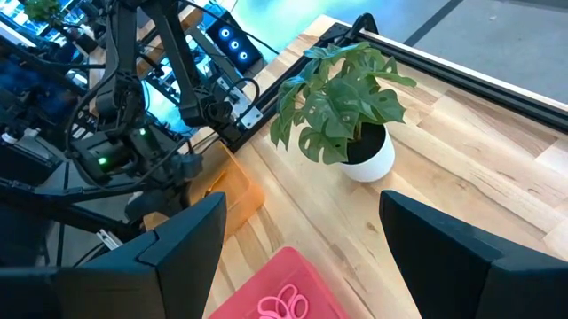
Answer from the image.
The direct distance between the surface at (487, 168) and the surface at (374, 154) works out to 0.16 m.
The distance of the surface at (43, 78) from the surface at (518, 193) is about 2.03 m.
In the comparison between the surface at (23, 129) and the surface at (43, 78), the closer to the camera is the surface at (23, 129).
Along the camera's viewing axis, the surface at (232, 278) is 0.54 m out.
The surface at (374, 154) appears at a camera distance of 0.43 m.
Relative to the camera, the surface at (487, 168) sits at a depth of 0.42 m.
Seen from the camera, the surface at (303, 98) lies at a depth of 0.38 m.
